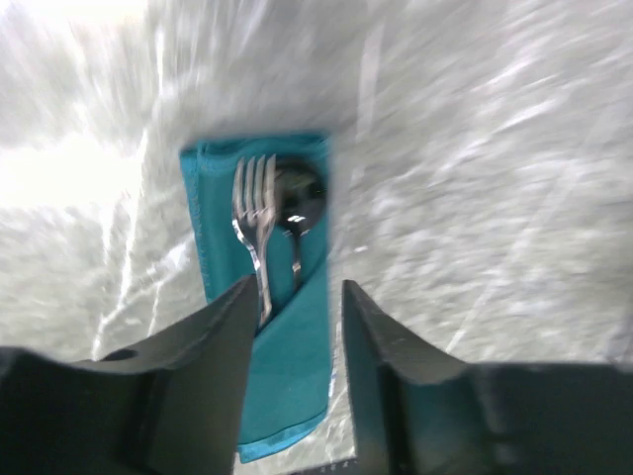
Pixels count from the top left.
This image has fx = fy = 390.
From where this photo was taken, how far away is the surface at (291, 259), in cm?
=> Roughly 24 centimeters.
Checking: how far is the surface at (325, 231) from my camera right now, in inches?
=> Roughly 9 inches.
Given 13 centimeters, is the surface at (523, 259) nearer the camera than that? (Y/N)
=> N.
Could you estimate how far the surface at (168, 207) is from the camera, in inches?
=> Roughly 9 inches.
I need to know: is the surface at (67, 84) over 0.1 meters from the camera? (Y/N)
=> Y.
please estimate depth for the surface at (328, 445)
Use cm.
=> Roughly 38 centimeters.
